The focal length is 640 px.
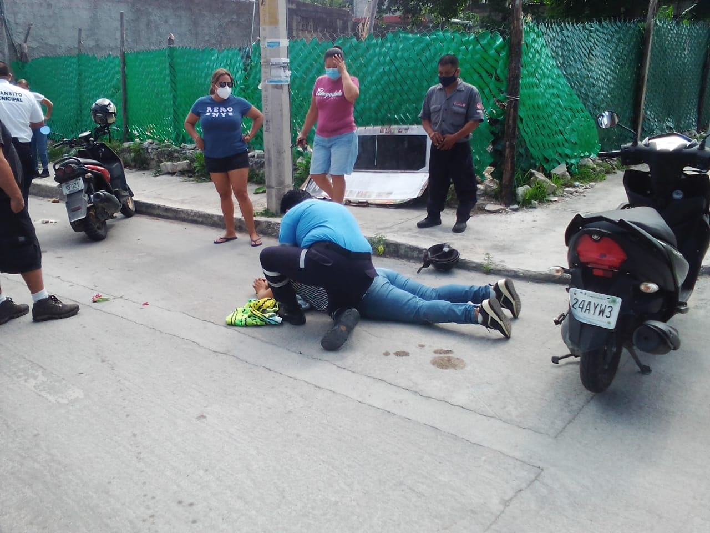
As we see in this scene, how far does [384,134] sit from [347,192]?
91 cm

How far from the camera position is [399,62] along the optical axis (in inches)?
330

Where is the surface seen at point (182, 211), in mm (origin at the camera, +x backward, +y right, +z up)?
(-8406, -2282, 722)

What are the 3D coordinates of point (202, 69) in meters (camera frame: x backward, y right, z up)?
(-11.15, -2.67, 3.44)

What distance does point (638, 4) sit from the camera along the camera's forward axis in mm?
12539

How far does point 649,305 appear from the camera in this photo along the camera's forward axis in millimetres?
3252

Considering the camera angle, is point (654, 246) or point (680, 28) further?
point (680, 28)

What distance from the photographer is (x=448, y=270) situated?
18.7ft

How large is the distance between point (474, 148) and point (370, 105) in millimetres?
1691

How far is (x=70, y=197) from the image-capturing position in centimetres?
713

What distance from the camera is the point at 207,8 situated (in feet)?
63.4

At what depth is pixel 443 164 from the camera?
22.4ft

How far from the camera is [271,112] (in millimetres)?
7414

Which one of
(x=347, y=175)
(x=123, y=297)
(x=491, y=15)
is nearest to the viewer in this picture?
(x=123, y=297)

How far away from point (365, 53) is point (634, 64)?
4723 mm

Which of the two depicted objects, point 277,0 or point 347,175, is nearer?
point 277,0

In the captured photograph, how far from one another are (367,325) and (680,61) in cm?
1001

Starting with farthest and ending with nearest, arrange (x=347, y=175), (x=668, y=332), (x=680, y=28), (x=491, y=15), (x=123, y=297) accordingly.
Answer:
1. (x=491, y=15)
2. (x=680, y=28)
3. (x=347, y=175)
4. (x=123, y=297)
5. (x=668, y=332)

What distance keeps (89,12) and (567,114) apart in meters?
13.5

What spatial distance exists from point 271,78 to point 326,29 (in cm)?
1838

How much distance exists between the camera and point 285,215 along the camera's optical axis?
4574 mm

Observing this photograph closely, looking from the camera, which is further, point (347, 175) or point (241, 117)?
point (347, 175)

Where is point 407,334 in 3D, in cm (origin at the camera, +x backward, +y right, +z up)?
(-436, 36, -47)
